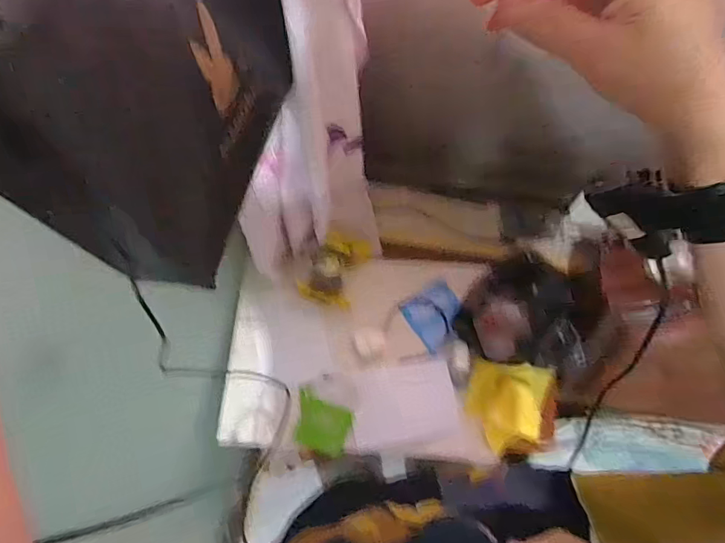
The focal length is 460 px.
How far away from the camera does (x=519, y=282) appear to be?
0.840 metres

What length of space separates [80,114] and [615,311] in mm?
843

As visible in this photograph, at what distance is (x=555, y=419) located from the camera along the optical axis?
0.940 metres

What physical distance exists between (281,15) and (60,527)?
65.7 centimetres

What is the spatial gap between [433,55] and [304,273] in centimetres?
51.2

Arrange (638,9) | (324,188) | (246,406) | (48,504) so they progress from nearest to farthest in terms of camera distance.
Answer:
(638,9)
(48,504)
(324,188)
(246,406)

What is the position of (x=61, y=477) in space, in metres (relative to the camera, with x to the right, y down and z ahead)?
(-0.372, 0.255, 0.574)

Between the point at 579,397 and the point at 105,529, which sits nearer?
the point at 105,529

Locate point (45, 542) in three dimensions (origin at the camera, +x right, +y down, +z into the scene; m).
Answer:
(-0.373, 0.320, 0.547)

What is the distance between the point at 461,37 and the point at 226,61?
52.2 centimetres

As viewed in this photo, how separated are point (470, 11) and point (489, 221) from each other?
47.2 cm

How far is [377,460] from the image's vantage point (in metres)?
0.900

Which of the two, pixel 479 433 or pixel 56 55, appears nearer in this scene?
pixel 56 55

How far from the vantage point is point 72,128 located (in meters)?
0.414

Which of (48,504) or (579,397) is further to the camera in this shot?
(579,397)

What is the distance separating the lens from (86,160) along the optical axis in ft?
1.406

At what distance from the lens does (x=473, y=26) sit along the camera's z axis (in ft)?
2.608

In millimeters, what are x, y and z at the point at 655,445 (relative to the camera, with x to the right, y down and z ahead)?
(614, 366, 975)

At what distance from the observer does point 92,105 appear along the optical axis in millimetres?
409

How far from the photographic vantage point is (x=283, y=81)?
1.899 ft

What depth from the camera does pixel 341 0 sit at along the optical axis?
21.48 inches

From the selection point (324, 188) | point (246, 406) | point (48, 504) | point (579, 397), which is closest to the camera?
point (48, 504)

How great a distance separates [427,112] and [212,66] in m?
0.596
